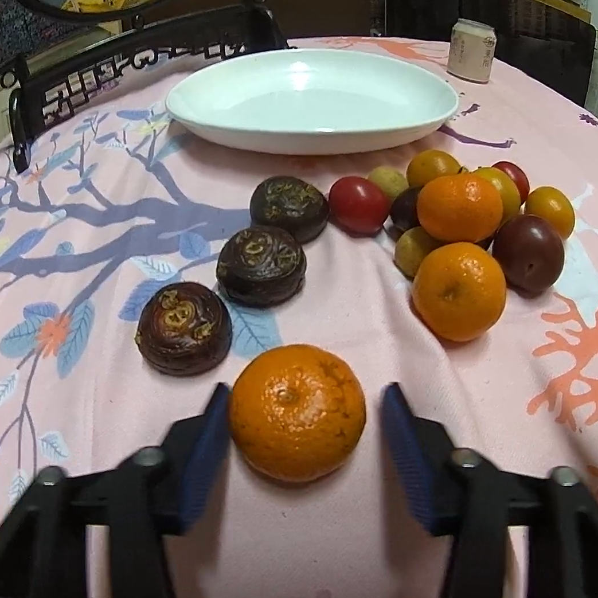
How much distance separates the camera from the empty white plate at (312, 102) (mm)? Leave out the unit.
296
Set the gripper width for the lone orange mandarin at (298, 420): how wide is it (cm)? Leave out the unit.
4.2
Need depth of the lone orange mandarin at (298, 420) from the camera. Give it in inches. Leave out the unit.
3.8
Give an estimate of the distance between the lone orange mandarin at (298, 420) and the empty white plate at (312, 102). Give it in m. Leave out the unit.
0.297
